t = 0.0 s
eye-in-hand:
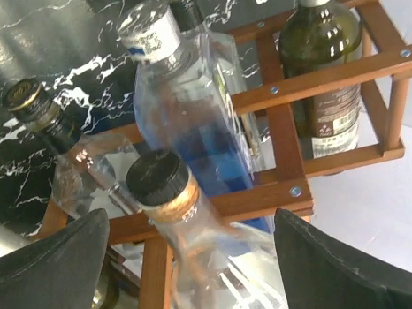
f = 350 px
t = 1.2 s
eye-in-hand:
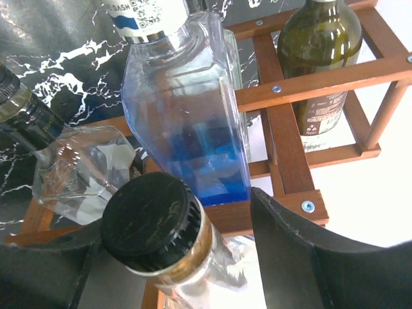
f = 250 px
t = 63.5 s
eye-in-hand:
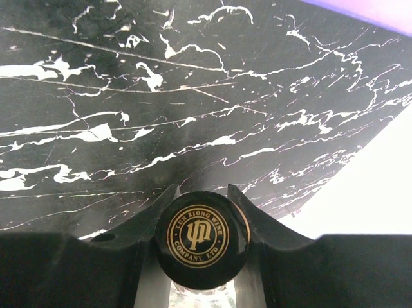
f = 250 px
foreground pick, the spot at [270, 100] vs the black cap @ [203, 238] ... the black cap @ [203, 238]
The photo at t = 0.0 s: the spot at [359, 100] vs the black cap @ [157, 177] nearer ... the black cap @ [157, 177]
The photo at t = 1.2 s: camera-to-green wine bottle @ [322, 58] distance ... 0.221m
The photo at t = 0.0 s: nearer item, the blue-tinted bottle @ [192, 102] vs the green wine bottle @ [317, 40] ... the blue-tinted bottle
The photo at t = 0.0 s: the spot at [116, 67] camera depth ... 0.364m
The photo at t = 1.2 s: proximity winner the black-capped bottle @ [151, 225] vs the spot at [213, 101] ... the black-capped bottle @ [151, 225]
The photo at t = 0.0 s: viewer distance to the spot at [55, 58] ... 0.315m
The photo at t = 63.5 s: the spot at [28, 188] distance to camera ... 0.163m
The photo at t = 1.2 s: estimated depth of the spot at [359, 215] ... 0.453m
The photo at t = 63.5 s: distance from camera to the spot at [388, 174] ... 0.452m
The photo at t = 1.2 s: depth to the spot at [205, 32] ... 0.126m
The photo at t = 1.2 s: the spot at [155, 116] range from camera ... 0.129m
